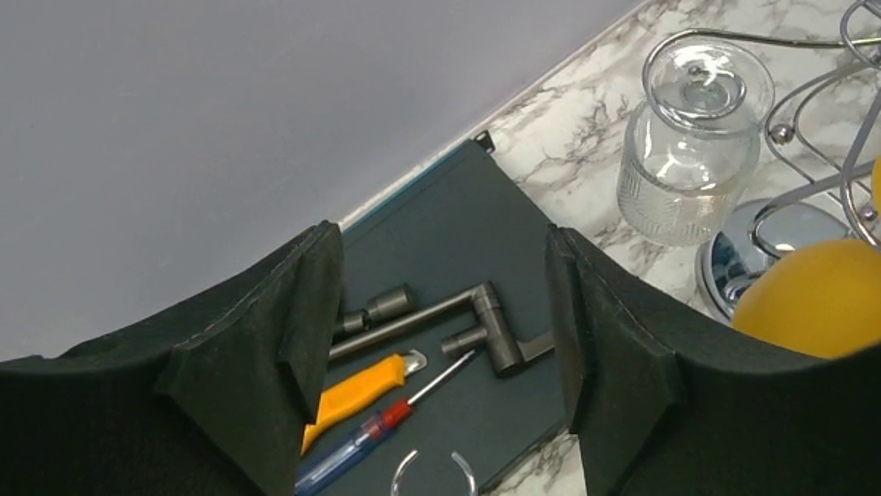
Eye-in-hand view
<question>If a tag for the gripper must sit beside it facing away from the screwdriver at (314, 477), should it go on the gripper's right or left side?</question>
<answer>Right.</answer>
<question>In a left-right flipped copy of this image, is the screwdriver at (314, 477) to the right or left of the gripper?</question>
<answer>Right.</answer>
